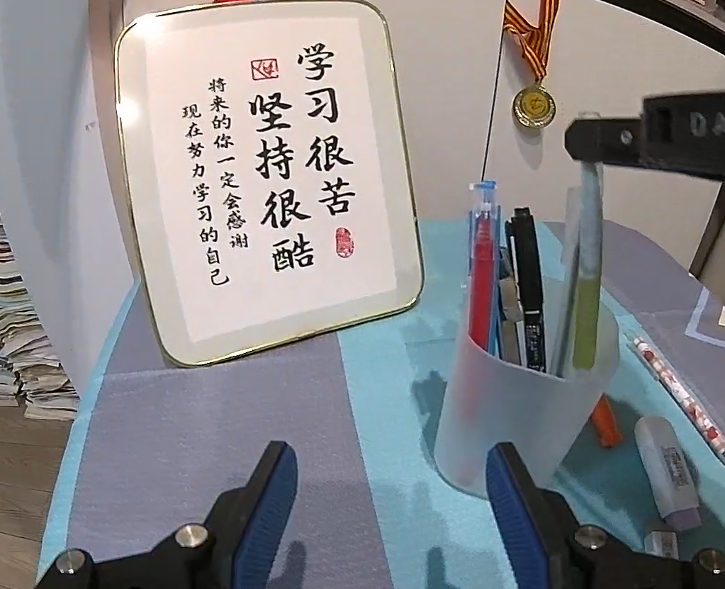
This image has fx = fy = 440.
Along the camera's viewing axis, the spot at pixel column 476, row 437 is 175 mm out.
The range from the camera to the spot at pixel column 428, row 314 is 321 mm.
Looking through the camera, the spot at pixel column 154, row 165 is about 242 mm away.
